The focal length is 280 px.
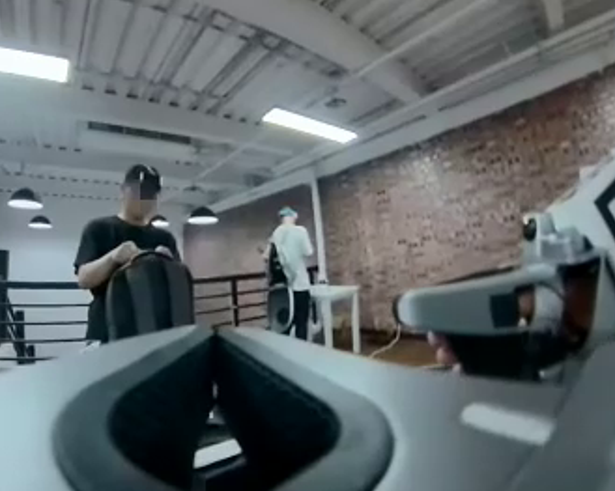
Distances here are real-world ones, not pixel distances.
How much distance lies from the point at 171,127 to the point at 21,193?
2324 mm

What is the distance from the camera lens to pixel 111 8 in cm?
118.9

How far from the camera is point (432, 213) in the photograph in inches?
138.44

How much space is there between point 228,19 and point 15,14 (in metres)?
1.68

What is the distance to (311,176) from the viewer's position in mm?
4629

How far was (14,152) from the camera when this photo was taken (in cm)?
237.5

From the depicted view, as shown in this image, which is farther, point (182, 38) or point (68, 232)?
point (68, 232)

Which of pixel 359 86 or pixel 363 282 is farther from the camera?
pixel 363 282

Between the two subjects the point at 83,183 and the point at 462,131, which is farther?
the point at 83,183

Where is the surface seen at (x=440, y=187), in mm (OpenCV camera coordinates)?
(1615, -637, 3432)

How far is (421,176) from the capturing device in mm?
3571

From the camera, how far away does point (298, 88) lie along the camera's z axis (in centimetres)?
288.8

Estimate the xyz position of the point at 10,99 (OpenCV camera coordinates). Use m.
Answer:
(-2.630, -1.281, 1.369)

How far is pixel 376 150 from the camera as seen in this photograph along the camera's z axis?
3933mm

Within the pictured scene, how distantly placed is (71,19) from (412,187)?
4.00m

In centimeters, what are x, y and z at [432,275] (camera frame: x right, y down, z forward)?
(151.3, 37.9, 355.5)

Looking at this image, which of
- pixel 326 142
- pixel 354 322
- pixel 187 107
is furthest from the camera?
pixel 326 142

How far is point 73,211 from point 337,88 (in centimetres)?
493.2

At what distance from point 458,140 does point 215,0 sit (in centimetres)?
305.8

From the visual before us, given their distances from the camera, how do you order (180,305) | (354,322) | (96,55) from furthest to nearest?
(354,322), (96,55), (180,305)

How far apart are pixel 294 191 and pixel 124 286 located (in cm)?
432.6

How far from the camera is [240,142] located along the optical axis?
3.40 meters

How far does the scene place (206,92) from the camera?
2588mm
